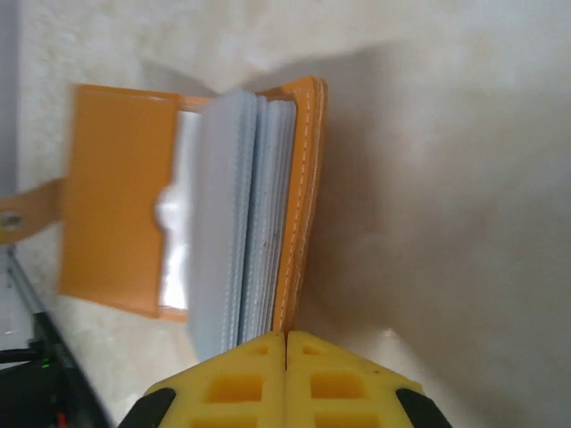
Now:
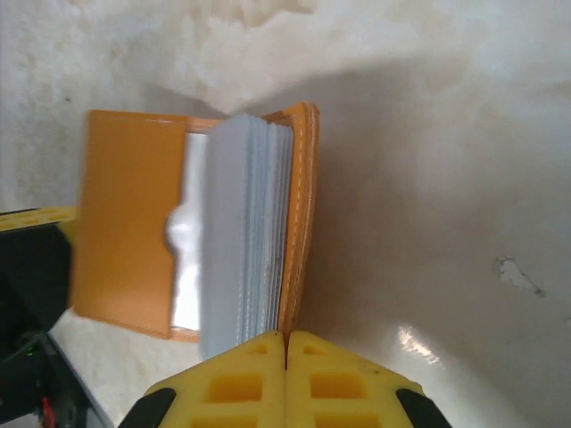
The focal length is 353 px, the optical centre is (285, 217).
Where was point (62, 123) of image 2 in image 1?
hidden
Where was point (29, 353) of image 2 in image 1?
[44, 365]
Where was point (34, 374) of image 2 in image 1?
[48, 388]
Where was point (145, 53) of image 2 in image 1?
[181, 39]
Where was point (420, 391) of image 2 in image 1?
on the gripper
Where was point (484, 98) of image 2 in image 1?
out of view
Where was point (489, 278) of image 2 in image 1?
out of view
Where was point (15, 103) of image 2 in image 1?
[34, 99]
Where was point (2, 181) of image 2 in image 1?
[19, 180]
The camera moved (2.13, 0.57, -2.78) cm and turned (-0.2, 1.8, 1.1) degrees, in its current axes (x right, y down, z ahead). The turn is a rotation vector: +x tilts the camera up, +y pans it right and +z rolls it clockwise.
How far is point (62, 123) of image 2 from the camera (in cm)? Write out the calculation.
Same point in image 1: hidden, so can't triangulate
Estimated depth ≈ 30.3 cm
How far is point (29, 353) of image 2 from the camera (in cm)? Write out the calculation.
Same point in image 1: (44, 365)
Lens distortion: small
Corrected for the turn = (44, 365) rotated by (0.2, -1.8, -1.1) degrees = (31, 372)
Shift in y = 372 - 353 = 19 px
Pixels from centre = 372 - 217 = 155 px
Depth = (focal length * move down - pixels from centre * move ahead) / shift = (353 * 0.57 - 155 * (-2.78)) / 19 = (201.21 - (-430.9)) / 19 = 632.11 / 19 = 33.3 cm
